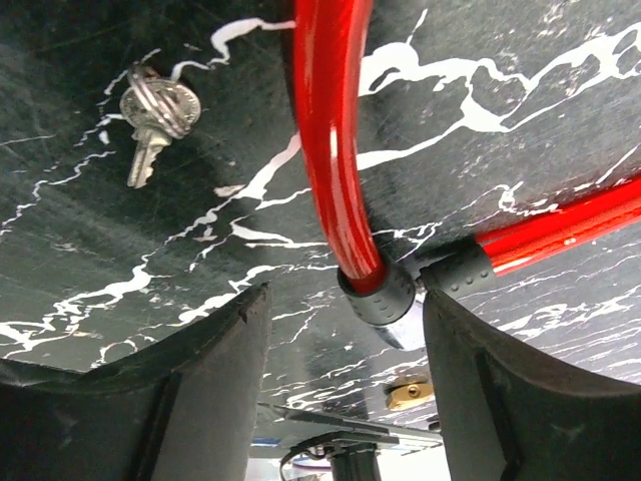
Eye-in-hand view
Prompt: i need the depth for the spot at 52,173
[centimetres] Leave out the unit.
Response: 10.6

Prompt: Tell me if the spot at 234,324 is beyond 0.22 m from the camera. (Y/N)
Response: N

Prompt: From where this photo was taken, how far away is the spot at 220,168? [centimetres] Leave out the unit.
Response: 11.2

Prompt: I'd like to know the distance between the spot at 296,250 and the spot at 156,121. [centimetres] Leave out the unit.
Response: 6.7

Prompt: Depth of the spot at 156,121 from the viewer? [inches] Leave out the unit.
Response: 3.8

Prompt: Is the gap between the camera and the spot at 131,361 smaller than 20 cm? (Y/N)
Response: Y

